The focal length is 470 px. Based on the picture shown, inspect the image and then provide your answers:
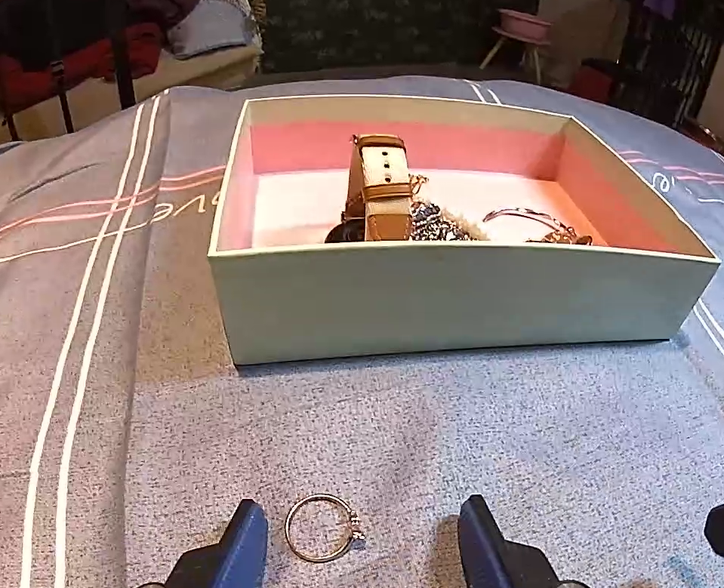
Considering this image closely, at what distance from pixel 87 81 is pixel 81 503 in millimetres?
1397

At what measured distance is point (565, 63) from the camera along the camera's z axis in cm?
261.6

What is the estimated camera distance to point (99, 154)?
0.319 m

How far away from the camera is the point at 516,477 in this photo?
12.9 centimetres

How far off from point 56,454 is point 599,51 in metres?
3.196

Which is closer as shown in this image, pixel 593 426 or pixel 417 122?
pixel 593 426

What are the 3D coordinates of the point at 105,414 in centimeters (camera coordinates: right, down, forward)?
(-9.4, 4.0, 14.7)

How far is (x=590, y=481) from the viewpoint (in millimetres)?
128

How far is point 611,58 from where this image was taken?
2.301 metres

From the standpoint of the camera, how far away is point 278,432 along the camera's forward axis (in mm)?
138

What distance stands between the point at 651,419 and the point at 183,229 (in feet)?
0.777

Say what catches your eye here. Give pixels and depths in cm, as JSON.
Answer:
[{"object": "box", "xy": [440, 303], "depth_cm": 15.4}]

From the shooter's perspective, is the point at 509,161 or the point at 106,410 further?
the point at 509,161

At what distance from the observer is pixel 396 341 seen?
0.163 meters

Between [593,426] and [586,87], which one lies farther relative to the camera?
[586,87]

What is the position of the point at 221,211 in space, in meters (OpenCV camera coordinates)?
(-0.046, -0.028, 0.148)

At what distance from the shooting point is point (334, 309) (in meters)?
0.150

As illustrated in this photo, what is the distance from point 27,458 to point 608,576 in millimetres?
200
